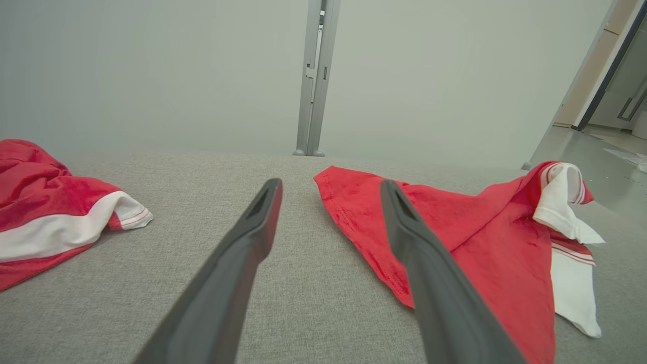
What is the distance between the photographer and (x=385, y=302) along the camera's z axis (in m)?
0.22

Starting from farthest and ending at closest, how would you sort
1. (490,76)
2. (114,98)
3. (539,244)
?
1. (490,76)
2. (114,98)
3. (539,244)

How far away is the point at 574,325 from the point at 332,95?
0.68m

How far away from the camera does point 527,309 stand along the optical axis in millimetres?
219

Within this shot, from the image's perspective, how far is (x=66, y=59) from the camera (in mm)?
561

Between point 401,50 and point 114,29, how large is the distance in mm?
732

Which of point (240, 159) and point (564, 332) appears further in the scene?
point (240, 159)

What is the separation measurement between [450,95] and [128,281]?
920 millimetres

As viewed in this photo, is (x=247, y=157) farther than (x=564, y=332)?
Yes

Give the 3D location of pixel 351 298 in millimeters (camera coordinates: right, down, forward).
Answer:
(25, 109, 217)

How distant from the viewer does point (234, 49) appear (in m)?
0.63

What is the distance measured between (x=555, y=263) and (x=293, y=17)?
70.1cm

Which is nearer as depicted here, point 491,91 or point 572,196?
point 572,196

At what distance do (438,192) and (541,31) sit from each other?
0.90m

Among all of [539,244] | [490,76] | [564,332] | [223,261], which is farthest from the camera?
[490,76]

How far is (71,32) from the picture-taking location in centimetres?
53.7

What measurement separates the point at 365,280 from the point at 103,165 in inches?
15.76

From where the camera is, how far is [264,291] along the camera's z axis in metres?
0.21

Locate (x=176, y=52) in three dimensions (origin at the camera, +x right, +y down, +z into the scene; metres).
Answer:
(-0.366, -0.304, 0.608)

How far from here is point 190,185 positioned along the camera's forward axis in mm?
326

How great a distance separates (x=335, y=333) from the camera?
0.19 meters

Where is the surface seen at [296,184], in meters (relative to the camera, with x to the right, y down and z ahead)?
(-0.038, 0.015, 0.360)

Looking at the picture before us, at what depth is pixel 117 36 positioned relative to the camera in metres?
0.56
